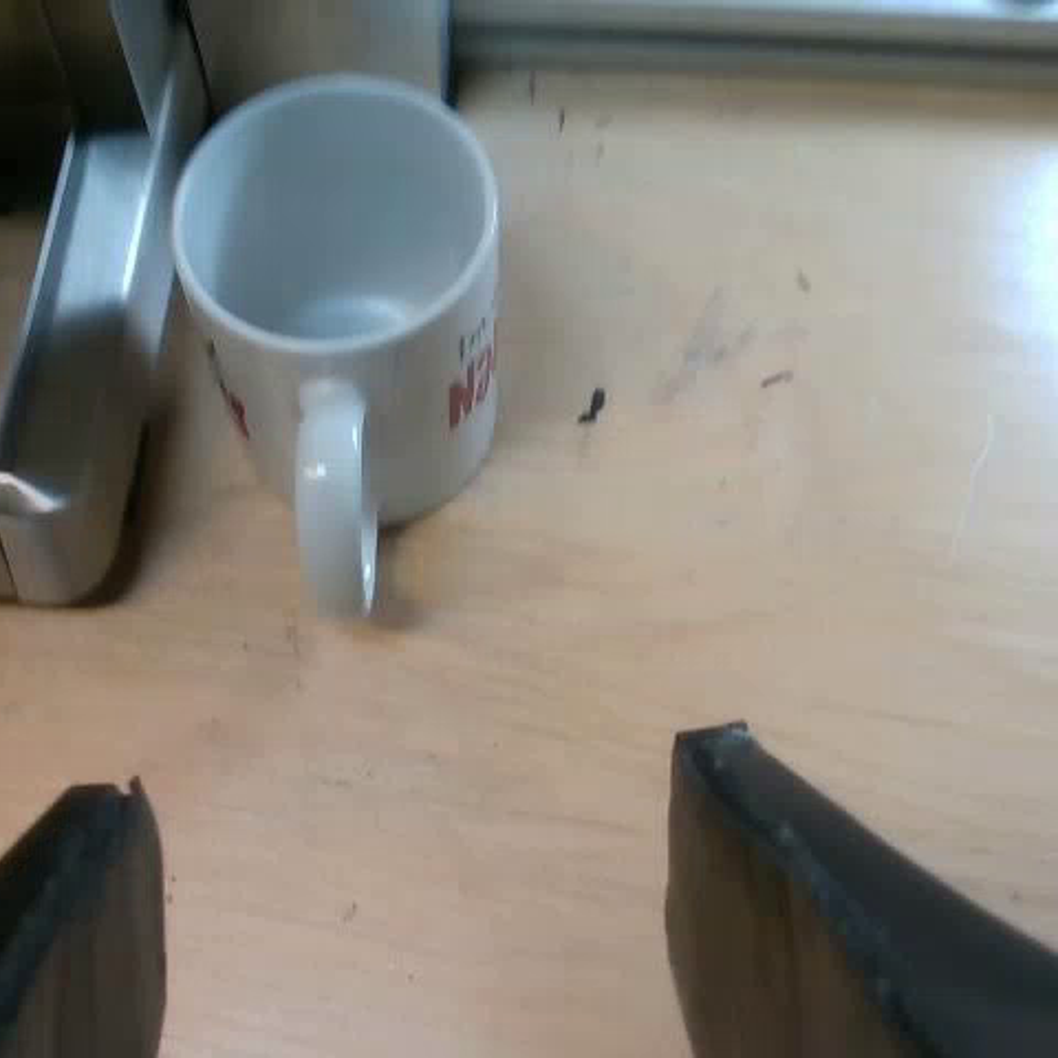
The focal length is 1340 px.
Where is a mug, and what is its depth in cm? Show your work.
Position in the image: (342, 221)
Opposite edges: (336, 76), (336, 613)
Apparent size = 613 − 76 = 537 px
Physical size ≈ 13.8 cm
Distance = focal length × physical size ÷ apparent size = 1340 × 13.8 ÷ 537 = 34.4 cm
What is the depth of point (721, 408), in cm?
40.9
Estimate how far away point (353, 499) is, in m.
0.320
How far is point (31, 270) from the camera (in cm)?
37.9
